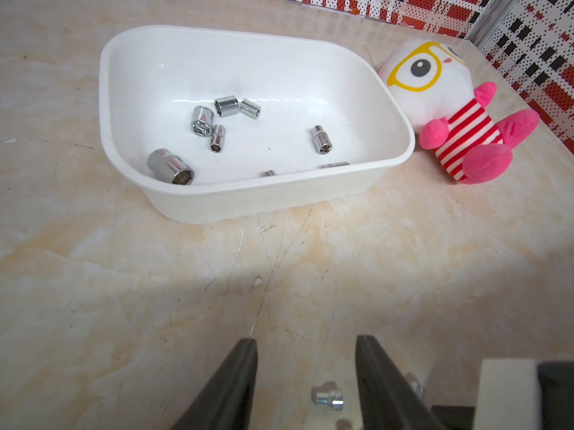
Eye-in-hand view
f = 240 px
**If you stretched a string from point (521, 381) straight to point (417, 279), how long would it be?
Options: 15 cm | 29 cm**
15 cm

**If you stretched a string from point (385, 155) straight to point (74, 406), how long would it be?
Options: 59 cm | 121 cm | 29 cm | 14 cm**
29 cm

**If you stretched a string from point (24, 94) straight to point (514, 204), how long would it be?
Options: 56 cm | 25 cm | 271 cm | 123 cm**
56 cm

